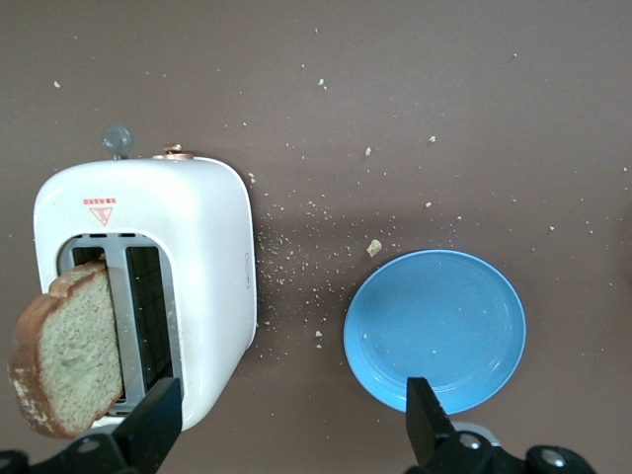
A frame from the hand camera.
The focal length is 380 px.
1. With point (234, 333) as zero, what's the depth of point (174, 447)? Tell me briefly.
In this image, point (174, 447) is behind point (234, 333) by roughly 14.5cm.
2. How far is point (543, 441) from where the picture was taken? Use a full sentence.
Seen from the camera, point (543, 441) lies at a depth of 46.4cm.
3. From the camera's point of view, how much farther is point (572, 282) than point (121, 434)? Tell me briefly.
Point (572, 282) sits deeper in the scene than point (121, 434), by 30.9cm.
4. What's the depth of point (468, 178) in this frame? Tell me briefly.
Point (468, 178) sits 40.6cm from the camera.
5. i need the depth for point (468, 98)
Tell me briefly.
The photo places point (468, 98) at a depth of 38.9cm.
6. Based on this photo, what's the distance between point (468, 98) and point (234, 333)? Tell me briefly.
Point (234, 333) lies at a distance from point (468, 98) of about 32.9cm.
